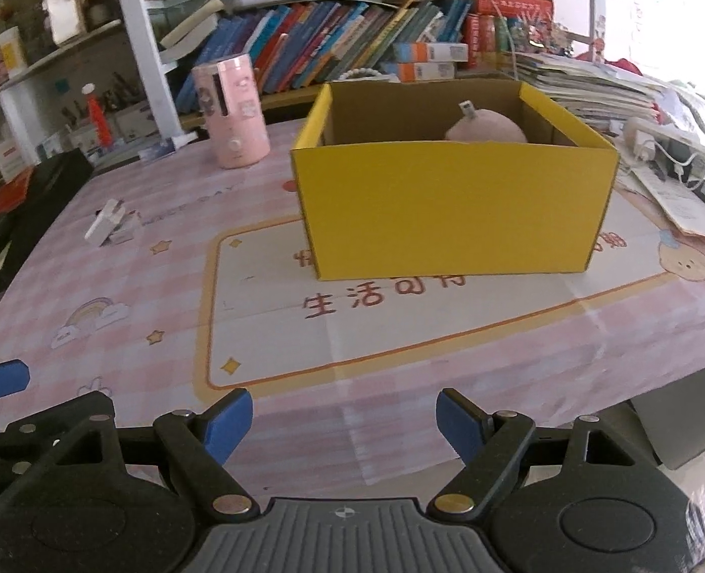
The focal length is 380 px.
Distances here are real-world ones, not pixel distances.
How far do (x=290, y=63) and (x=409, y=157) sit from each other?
1.951 feet

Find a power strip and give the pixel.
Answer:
(659, 141)

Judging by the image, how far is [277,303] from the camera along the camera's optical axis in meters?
0.304

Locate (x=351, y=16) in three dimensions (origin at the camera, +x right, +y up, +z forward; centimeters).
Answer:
(0.3, 54.5, 61.9)

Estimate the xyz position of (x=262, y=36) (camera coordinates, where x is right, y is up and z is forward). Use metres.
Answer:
(-0.176, 0.504, 0.621)

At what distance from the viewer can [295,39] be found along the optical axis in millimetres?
639

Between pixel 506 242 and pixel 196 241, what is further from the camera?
pixel 196 241

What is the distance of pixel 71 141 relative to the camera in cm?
72.6

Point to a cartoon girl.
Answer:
[687, 259]

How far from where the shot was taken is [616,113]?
51.2 centimetres

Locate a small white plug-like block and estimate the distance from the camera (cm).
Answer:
[109, 221], 39.7 cm

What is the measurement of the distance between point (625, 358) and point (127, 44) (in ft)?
3.793

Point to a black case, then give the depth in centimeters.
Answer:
[28,207], 50.1 centimeters

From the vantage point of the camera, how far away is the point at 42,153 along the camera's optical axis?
664 millimetres

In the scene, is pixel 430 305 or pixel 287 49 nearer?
pixel 430 305

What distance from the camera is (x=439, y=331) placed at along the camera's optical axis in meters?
0.268

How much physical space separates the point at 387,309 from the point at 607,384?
0.779 feet

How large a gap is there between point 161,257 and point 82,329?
119 millimetres

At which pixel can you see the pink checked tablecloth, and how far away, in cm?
(407, 389), 23.6 cm

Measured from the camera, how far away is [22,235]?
1.500 feet

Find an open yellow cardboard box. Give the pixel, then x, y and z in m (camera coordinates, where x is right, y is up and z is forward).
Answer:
(452, 207), at (0.072, 0.057, 0.262)

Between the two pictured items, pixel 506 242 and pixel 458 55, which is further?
pixel 458 55

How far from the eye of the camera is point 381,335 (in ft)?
0.889
